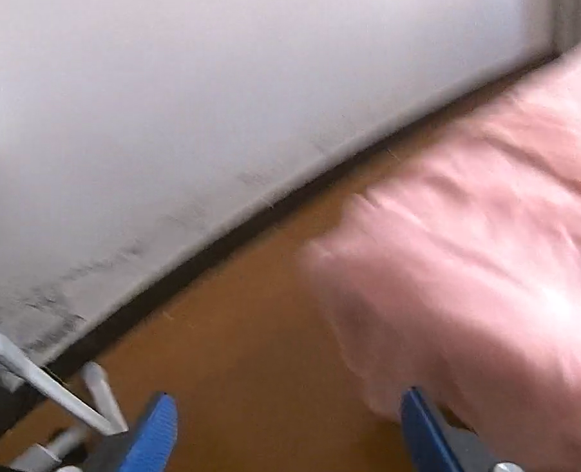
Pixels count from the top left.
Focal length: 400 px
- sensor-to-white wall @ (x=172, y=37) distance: 0.803 metres
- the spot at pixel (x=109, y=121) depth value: 0.799 metres
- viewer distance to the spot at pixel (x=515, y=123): 0.640 metres
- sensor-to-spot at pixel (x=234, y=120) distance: 1.000 metres
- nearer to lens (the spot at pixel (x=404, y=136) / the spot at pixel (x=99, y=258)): the spot at pixel (x=99, y=258)
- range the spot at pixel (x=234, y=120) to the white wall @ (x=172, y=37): 0.283 metres
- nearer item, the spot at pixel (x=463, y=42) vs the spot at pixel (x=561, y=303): the spot at pixel (x=561, y=303)
